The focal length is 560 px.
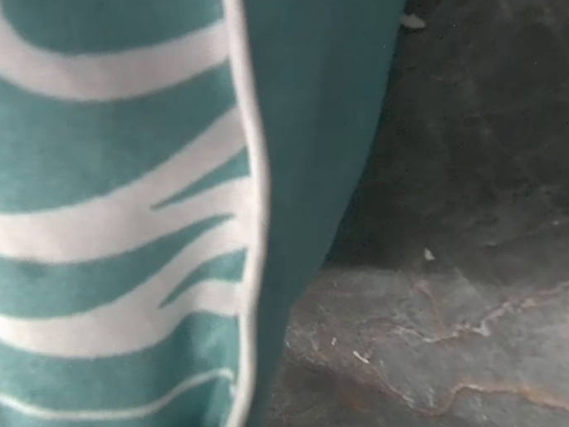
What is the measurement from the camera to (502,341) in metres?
0.146

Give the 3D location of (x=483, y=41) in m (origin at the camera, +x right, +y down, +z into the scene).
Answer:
(0.043, -0.036, 0.129)

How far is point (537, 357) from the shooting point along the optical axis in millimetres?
140

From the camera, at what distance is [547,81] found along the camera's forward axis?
0.121 meters

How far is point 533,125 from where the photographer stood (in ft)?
0.412

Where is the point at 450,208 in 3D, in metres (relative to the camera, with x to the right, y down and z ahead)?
(0.041, -0.002, 0.147)

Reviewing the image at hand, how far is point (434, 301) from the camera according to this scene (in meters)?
0.159

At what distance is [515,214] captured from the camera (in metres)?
0.134

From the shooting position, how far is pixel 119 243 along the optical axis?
7.5cm

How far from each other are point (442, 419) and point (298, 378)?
0.067 metres

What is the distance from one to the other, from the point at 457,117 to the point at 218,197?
78mm

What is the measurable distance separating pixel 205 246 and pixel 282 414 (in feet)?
0.562

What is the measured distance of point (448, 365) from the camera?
6.36 inches

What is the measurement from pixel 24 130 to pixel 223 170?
1.15 inches

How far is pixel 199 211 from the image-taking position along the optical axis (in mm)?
81

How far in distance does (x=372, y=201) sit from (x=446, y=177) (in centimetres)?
2.7

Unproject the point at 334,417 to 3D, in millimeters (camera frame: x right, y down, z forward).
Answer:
(16, 68, 209)
